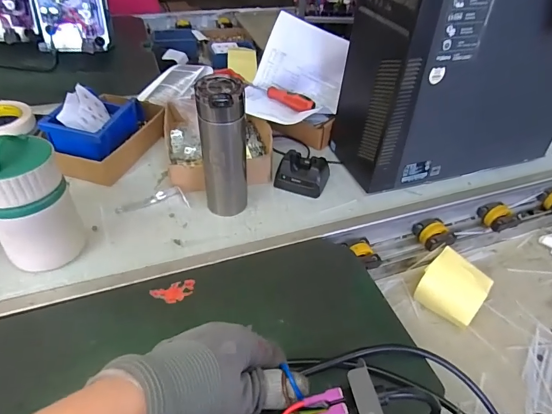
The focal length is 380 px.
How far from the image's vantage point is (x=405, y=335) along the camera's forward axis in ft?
1.52

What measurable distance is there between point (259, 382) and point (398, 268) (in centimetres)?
43.0

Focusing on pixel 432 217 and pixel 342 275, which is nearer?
pixel 342 275

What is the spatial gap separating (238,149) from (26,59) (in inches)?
31.42

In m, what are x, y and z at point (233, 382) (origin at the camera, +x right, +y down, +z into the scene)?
(-0.025, 0.106, 0.232)

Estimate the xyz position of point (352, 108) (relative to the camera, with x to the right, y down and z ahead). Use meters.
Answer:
(0.139, -0.179, 0.685)

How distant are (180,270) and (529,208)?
2.201ft

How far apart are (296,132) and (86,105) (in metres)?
0.38

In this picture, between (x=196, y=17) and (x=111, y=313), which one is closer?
(x=111, y=313)

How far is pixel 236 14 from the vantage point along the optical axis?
4.793ft

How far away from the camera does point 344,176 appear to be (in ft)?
2.34

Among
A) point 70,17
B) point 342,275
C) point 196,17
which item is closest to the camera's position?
point 342,275

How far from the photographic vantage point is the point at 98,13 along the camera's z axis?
1004 mm

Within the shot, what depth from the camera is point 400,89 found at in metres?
0.54

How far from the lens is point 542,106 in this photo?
2.128ft

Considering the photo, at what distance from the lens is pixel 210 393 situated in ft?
0.72

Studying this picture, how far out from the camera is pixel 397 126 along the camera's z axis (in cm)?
58.2

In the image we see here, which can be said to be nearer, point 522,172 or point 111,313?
point 111,313

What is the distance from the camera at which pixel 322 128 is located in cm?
74.0

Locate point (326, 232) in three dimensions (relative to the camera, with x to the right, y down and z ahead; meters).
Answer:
(0.080, 0.040, 0.601)

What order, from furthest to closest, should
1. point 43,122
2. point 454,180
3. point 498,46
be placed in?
point 454,180
point 43,122
point 498,46

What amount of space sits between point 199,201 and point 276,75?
0.36 m

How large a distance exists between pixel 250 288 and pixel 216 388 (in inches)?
11.00
